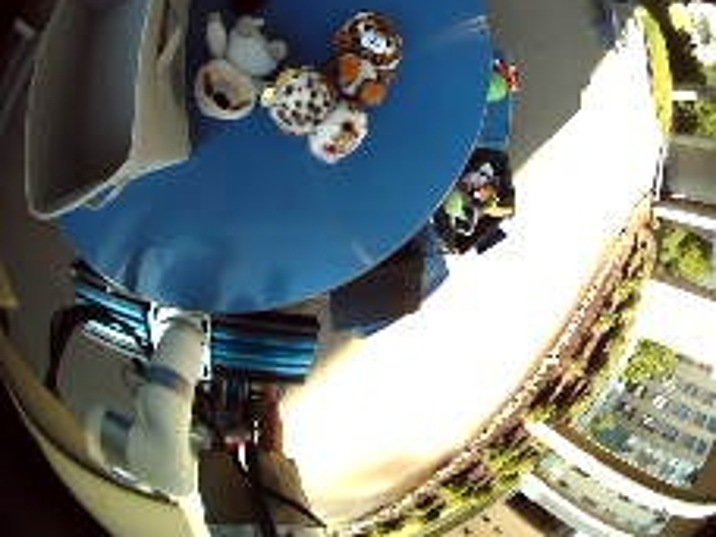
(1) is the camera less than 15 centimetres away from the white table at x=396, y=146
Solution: can't see any white table
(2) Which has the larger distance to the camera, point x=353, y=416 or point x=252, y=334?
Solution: point x=353, y=416
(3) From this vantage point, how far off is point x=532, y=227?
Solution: 177 centimetres
